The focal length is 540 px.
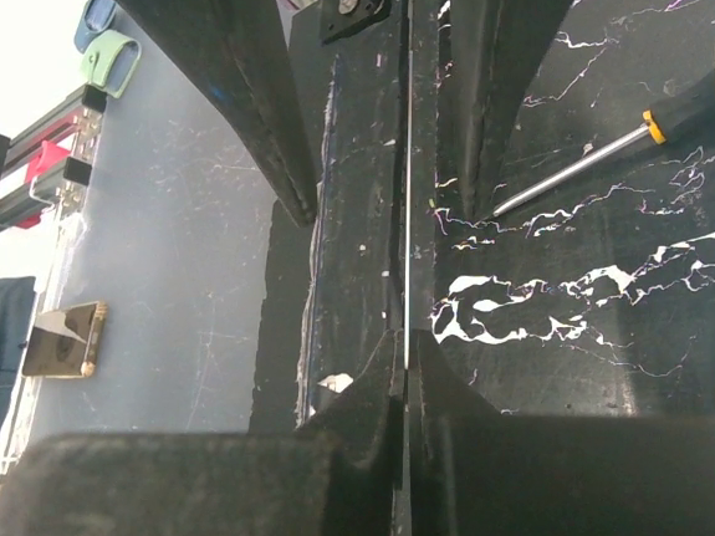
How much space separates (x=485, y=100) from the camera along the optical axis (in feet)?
0.33

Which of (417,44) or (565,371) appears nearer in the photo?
(565,371)

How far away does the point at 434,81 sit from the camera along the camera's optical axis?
36.4 centimetres

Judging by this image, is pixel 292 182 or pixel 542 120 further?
pixel 542 120

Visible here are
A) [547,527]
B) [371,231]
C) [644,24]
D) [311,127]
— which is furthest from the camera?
[311,127]

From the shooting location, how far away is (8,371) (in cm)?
94.9

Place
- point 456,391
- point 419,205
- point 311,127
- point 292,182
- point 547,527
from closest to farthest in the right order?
point 547,527, point 456,391, point 292,182, point 419,205, point 311,127

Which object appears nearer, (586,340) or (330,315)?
(586,340)

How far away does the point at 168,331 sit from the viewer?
50.1 centimetres

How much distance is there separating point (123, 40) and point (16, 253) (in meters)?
0.41

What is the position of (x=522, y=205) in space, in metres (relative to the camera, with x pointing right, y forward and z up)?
(0.092, 0.291, 0.034)

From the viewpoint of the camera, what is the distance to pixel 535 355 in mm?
263

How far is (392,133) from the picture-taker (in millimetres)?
380

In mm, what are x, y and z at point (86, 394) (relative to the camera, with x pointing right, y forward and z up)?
(-272, 574, -129)

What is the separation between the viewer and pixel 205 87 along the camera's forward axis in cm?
9.6

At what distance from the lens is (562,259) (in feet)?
0.88

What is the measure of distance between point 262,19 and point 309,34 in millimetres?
415

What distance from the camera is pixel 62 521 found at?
0.106ft

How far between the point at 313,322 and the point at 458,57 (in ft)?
0.94

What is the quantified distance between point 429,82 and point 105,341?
0.42m

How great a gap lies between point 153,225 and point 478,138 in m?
0.52

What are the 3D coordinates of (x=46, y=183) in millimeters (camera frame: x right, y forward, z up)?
(-412, 765, 113)

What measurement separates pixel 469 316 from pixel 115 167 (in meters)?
0.55
